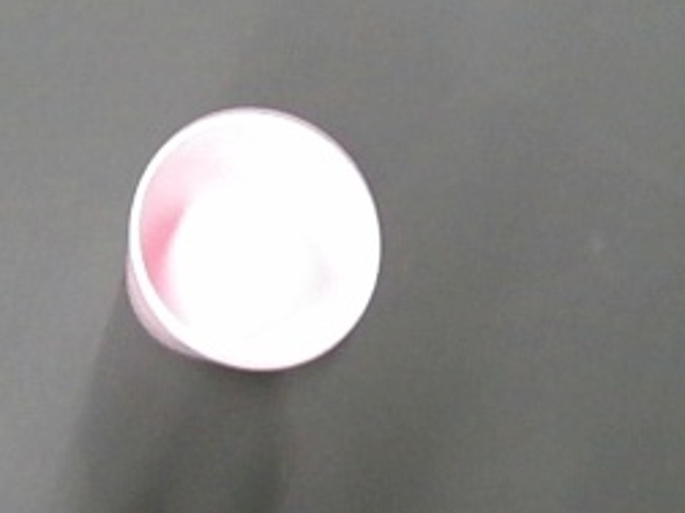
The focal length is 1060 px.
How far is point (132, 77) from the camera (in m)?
0.389
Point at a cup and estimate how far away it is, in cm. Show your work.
Pixel: (246, 282)
Edges: (129, 238), (377, 238)
Apparent size = 377 - 129 = 248 px
Actual size: about 7.9 cm
Depth = focal length * actual size / apparent size = 1060 * 7.9 / 248 = 33.8 cm
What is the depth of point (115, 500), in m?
0.368
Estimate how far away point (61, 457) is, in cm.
36.5
